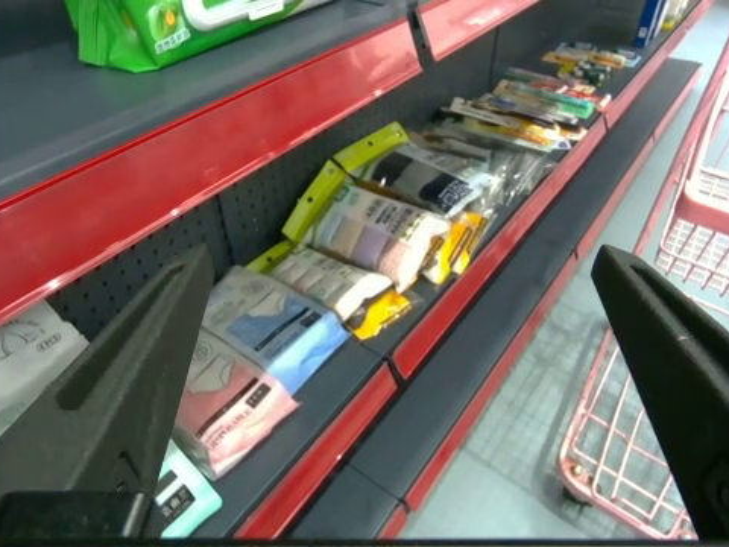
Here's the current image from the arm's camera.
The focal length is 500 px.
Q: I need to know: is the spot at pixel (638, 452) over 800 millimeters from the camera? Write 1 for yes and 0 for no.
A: 1
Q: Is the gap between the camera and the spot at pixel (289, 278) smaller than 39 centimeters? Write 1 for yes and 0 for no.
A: 0
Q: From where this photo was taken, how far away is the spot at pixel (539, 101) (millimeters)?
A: Around 1156 millimeters.
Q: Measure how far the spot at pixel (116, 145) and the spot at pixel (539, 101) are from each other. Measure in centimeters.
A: approx 111.6 centimeters
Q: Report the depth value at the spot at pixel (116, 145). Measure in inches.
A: Maybe 8.8 inches.
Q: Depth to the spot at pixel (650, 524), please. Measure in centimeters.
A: That's 96.9 centimeters.
